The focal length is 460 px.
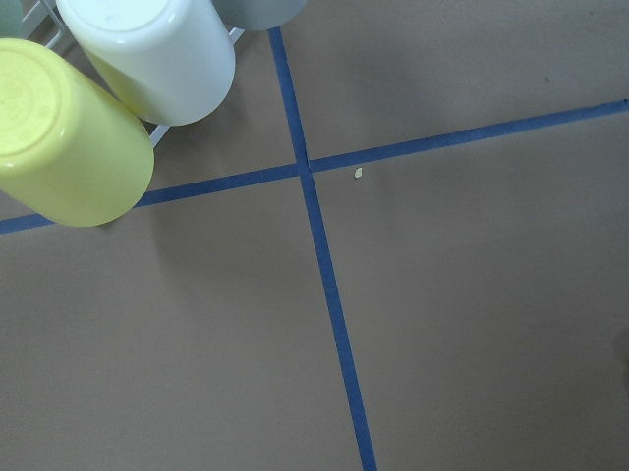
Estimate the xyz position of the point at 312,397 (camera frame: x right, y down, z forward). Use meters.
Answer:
(-0.002, 0.113, 0.324)

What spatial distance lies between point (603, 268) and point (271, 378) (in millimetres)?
263

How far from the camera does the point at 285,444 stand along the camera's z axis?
0.32 metres

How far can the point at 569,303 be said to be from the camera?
343 millimetres

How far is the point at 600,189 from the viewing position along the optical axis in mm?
355

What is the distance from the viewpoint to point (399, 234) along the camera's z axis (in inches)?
13.44

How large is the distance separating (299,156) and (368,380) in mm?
172

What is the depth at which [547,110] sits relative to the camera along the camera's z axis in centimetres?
35.9

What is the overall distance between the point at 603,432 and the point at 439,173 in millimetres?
226

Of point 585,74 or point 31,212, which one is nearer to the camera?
point 31,212

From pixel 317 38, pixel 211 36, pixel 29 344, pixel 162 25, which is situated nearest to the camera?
pixel 162 25

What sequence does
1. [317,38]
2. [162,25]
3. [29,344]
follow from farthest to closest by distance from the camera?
[317,38] → [29,344] → [162,25]

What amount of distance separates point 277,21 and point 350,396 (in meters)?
0.25

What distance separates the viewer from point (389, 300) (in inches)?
13.20

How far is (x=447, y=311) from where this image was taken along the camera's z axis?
33.7 centimetres

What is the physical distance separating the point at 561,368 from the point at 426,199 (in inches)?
6.29

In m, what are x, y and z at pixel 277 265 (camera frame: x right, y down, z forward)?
(-0.027, 0.020, 0.333)

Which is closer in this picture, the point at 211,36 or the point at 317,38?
the point at 211,36

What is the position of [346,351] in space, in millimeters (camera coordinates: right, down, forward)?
(23, 82, 329)

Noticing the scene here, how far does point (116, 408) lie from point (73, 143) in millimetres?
207

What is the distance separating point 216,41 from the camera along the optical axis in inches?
9.04

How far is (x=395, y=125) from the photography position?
1.150 ft
